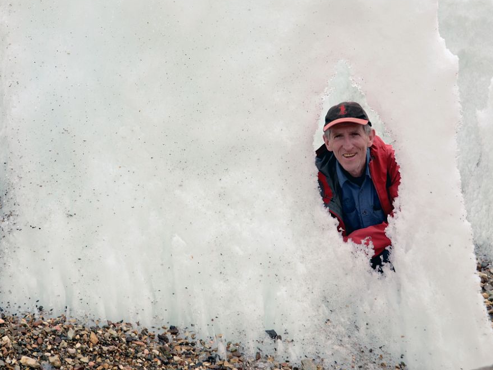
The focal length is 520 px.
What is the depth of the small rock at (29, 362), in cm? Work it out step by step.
Endpoints: (19, 360), (40, 365)
Actual size ≈ 11.9 cm
Size in the image = sqrt((40 - 19)^2 + (365 - 360)^2) = 22 px
Distance from the camera = focal length * actual size / size in the image = 520 * 11.9 / 22 = 281.3 cm
